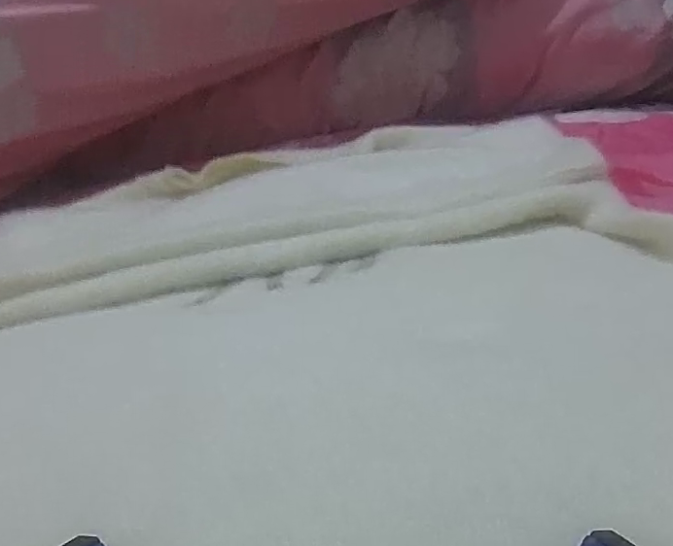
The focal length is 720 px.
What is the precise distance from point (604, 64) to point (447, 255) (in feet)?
1.430

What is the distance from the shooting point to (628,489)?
0.514 ft

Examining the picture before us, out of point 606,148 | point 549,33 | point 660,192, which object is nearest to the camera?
point 660,192

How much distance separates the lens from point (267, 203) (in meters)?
0.406

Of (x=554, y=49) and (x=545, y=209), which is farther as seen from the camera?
(x=554, y=49)

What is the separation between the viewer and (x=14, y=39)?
54.0cm

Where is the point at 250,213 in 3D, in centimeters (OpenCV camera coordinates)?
(-4.6, -3.3, 39.3)

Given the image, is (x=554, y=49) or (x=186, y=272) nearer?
(x=186, y=272)

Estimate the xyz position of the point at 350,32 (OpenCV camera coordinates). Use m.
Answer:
(0.012, -0.223, 0.653)

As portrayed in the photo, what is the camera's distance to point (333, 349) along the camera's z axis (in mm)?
257

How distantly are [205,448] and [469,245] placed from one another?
18.0 centimetres

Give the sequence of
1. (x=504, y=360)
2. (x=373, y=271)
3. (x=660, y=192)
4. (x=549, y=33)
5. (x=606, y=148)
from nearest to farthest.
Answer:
(x=504, y=360) < (x=373, y=271) < (x=660, y=192) < (x=606, y=148) < (x=549, y=33)

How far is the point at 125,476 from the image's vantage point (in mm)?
202

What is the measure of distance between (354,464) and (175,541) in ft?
0.167

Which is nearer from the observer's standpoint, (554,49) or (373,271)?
(373,271)

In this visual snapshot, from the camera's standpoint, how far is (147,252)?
376 mm

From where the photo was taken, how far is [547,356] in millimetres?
225

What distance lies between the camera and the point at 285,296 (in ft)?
1.037

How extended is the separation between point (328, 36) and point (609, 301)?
0.468 m

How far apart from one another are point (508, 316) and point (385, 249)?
0.108 m

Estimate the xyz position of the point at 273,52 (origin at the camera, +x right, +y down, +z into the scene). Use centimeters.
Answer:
(-5.5, -19.6, 62.8)

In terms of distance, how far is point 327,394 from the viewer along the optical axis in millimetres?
227

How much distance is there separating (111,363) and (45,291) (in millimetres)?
112
